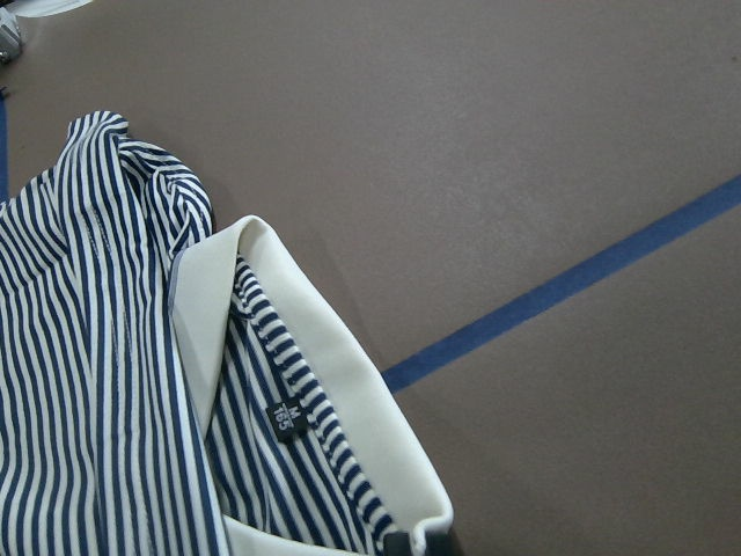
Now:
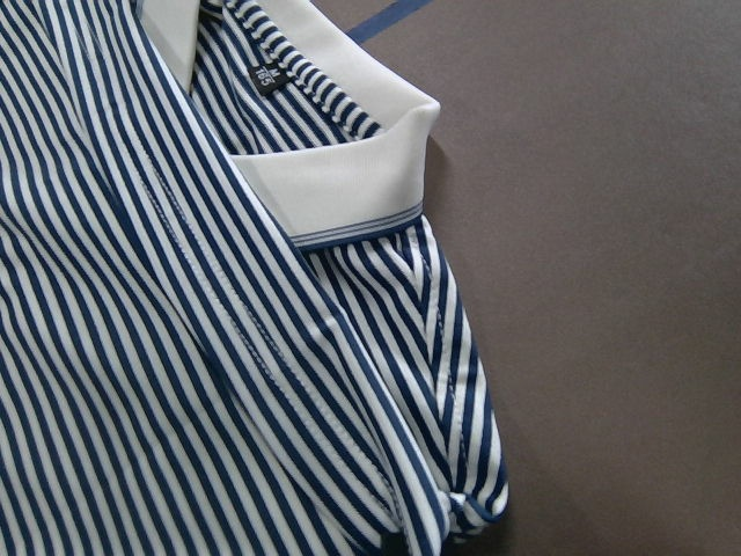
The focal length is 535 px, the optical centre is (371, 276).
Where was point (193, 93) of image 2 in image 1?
[214, 418]
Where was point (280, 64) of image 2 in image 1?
[302, 401]
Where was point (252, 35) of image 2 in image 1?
[275, 360]
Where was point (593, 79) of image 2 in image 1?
[665, 484]
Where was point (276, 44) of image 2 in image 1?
[298, 376]
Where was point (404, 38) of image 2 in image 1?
[439, 379]
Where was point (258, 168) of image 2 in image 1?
[262, 553]
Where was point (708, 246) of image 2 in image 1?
out of view
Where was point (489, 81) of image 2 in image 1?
[534, 461]
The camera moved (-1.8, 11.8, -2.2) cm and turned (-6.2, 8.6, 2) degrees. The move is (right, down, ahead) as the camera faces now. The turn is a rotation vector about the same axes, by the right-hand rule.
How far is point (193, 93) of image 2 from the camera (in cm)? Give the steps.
Same point in image 1: (214, 418)
Lens distortion: small
Without the rotation = (214, 418) rotated by (6.2, -8.6, -2) degrees = (131, 371)
Shift in y = 371 - 93 = 278 px
Pixels from centre = 371 - 276 = 95 px
Depth = (focal length · move down - pixels from centre · move ahead) / shift = (535 · 11.8 - 95 · (-2.2)) / 278 = (6313 - (-209)) / 278 = 6522 / 278 = 23.5 cm
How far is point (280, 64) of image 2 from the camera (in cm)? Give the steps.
Same point in image 1: (302, 401)
Lens distortion: small
Without the rotation = (302, 401) rotated by (6.2, -8.6, -2) degrees = (224, 348)
Shift in y = 348 - 64 = 284 px
Pixels from centre = 348 - 276 = 72 px
Depth = (focal length · move down - pixels from centre · move ahead) / shift = (535 · 11.8 - 72 · (-2.2)) / 284 = (6313 - (-158.4)) / 284 = 6471.4 / 284 = 22.8 cm
